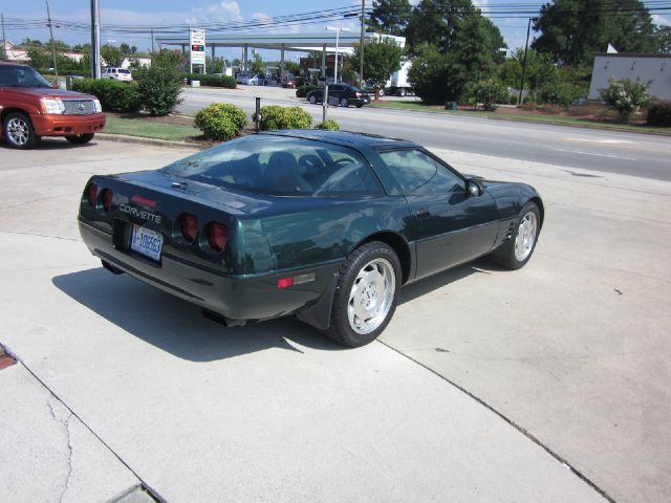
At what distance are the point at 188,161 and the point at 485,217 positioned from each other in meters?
2.48

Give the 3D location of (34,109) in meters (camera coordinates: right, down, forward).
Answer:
(-5.78, -2.72, 11.77)

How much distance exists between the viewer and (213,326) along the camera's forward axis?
4.26 meters

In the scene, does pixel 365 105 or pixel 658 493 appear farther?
pixel 365 105

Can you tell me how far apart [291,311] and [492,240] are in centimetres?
239

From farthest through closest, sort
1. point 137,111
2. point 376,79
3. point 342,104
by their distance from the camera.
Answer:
point 376,79 > point 342,104 > point 137,111

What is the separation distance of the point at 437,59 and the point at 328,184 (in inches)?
1975

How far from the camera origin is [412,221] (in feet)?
14.2

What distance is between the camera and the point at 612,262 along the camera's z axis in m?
6.52

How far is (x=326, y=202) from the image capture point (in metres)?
3.85

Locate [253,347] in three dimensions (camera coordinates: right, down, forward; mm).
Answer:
(-535, 624, 3990)

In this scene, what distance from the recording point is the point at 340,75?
73188mm

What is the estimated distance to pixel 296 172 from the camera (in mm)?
4102

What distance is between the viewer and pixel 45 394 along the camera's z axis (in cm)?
325

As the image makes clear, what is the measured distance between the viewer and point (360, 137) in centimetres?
475

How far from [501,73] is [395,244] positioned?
62901 millimetres

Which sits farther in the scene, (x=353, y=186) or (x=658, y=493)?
(x=353, y=186)

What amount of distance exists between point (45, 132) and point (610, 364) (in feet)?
36.6

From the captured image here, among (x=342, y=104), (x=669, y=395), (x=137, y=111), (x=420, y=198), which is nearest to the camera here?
(x=669, y=395)

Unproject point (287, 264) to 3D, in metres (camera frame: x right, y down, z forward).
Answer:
(-0.27, 0.07, 3.51)

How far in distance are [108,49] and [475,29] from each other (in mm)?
48752

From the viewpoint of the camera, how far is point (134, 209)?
3.92 m

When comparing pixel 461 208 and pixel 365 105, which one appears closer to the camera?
pixel 461 208
